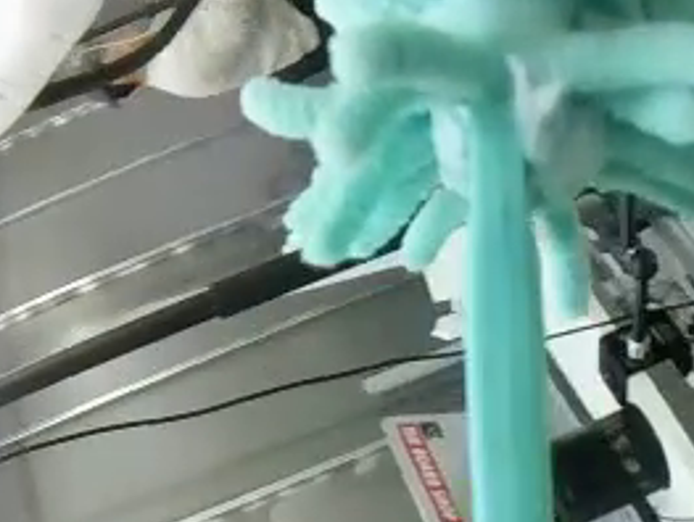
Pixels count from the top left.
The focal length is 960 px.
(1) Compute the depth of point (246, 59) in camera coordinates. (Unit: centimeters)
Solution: 287.3
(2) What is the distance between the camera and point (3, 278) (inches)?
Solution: 158.1
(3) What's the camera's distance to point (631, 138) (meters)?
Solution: 0.122
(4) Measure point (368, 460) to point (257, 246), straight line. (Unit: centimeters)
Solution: 112.3
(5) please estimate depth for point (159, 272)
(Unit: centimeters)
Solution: 383.8
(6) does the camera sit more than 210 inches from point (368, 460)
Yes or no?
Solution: No
